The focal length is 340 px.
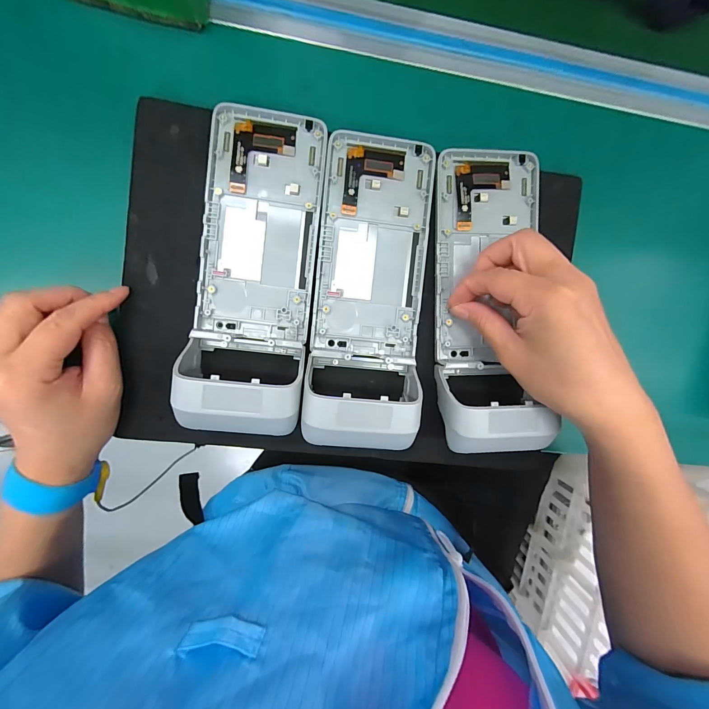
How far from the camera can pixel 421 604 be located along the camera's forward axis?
19.0cm

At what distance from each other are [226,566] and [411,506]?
0.211 m

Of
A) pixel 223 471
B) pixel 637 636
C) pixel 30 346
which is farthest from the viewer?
pixel 223 471

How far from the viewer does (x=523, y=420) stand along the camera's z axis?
0.236 metres

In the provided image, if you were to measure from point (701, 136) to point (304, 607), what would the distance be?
1.625ft

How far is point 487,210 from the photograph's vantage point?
0.268 m

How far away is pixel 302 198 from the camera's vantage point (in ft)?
0.836

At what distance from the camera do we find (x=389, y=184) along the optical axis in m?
0.259

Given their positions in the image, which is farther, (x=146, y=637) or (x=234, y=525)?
(x=234, y=525)

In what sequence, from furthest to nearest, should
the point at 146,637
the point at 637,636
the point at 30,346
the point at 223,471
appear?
the point at 223,471, the point at 637,636, the point at 30,346, the point at 146,637

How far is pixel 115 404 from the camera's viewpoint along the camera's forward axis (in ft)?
0.793

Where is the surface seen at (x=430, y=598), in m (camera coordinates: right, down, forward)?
(0.043, 0.139, 0.194)

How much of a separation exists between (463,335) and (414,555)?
163 millimetres

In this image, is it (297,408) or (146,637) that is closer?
(146,637)

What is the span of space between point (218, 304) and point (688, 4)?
430mm

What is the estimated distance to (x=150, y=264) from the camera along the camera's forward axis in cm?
25.4

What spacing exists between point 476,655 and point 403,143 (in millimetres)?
353

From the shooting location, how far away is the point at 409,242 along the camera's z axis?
10.49 inches

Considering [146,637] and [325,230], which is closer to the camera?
[146,637]

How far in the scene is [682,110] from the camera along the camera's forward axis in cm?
30.3

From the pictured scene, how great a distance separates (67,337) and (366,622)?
240mm

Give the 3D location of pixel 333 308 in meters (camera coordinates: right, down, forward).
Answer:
(-0.016, -0.036, 0.261)

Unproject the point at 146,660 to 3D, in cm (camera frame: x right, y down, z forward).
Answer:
(-9.6, 14.1, 15.7)
